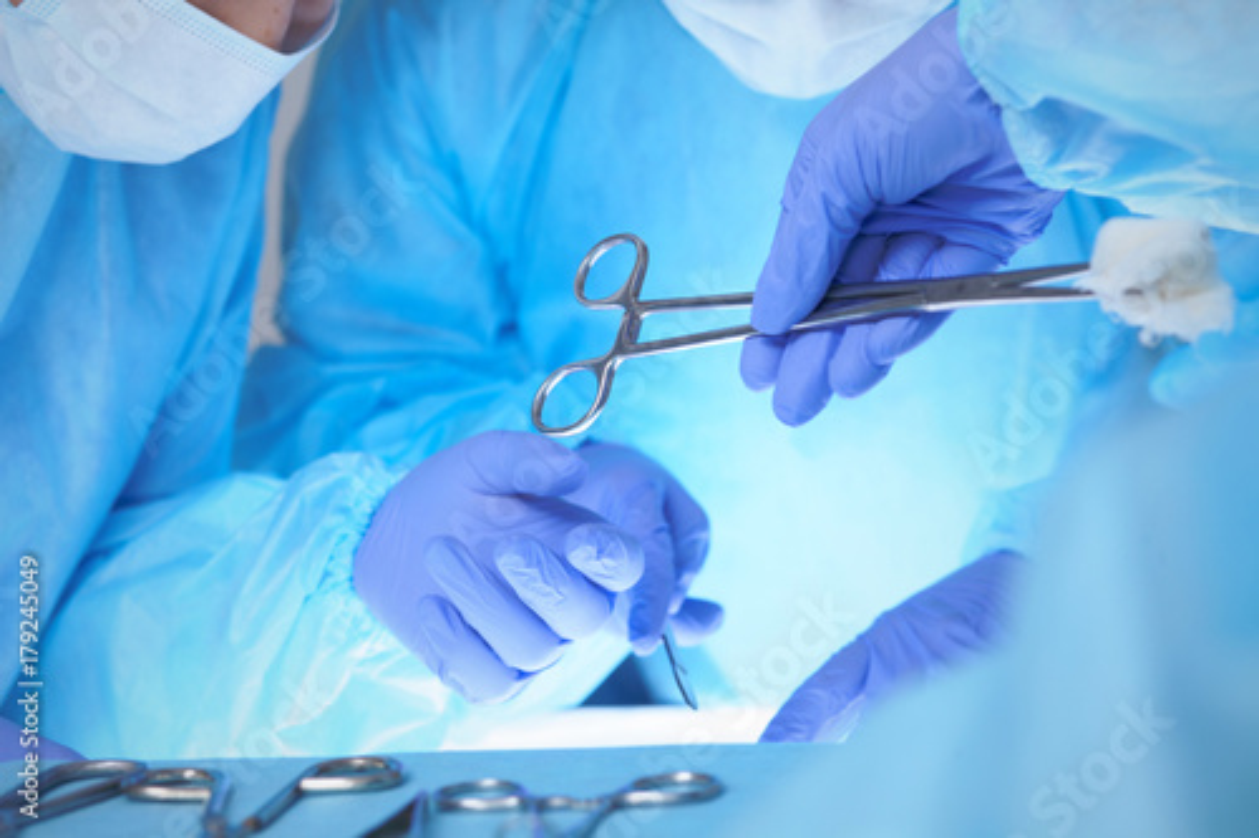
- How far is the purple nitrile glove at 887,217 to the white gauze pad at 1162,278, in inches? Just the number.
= 7.8
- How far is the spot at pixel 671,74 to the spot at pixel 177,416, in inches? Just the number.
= 12.2
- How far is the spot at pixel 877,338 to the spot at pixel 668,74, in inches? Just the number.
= 9.8
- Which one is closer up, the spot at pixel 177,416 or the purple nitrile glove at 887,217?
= purple nitrile glove at 887,217
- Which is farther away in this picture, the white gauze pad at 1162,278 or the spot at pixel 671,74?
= spot at pixel 671,74
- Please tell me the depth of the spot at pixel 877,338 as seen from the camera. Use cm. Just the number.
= 72.5
